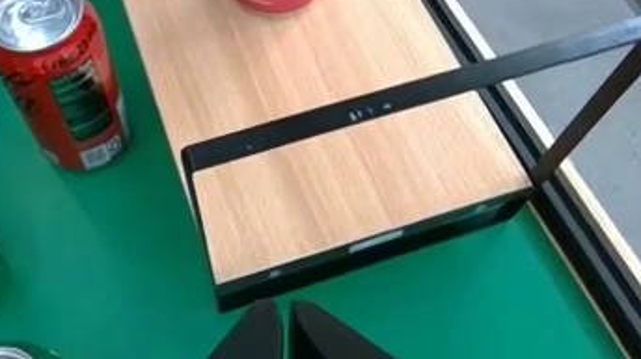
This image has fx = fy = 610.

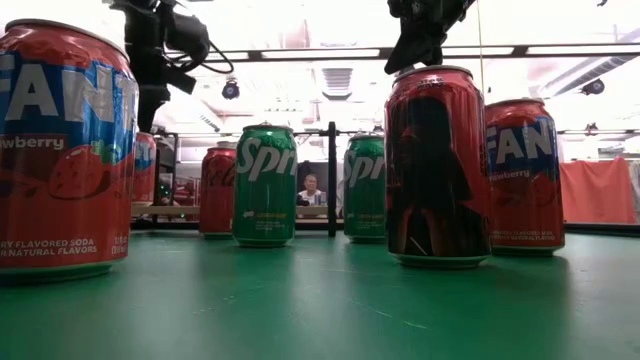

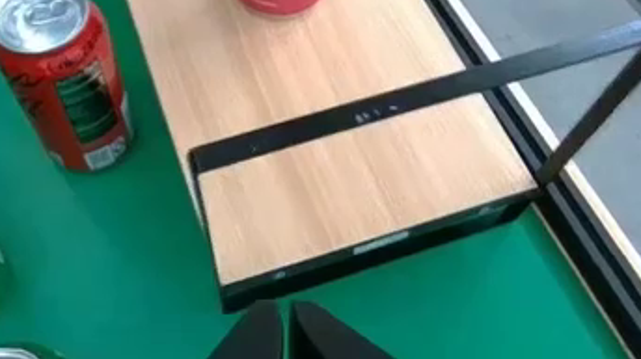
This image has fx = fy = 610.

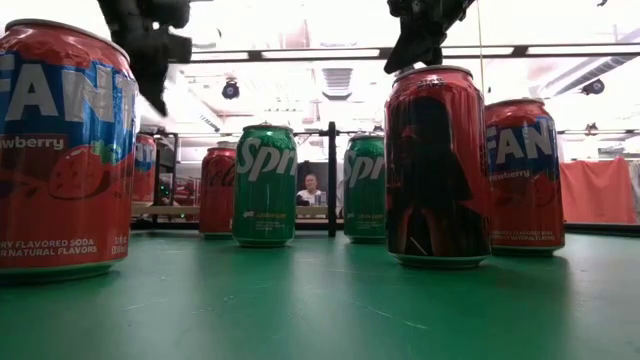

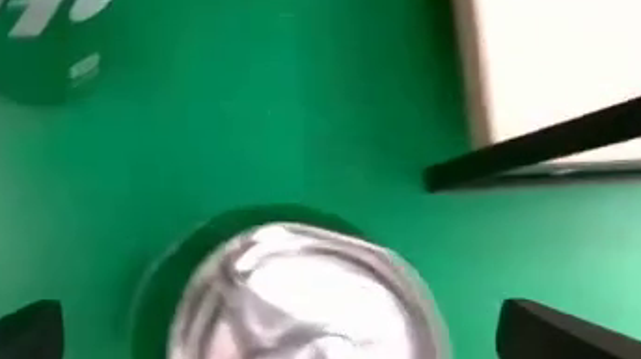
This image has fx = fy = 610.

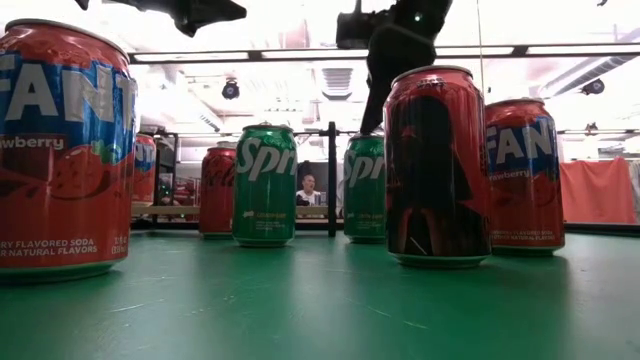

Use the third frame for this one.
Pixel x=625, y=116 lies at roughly 1.497 m from the camera.
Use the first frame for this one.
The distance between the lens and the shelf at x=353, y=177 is 0.366 m.
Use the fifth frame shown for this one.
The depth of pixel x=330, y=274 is 0.116 m.
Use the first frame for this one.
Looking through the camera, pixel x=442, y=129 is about 0.388 m away.
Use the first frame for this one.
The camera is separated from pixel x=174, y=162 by 0.411 m.
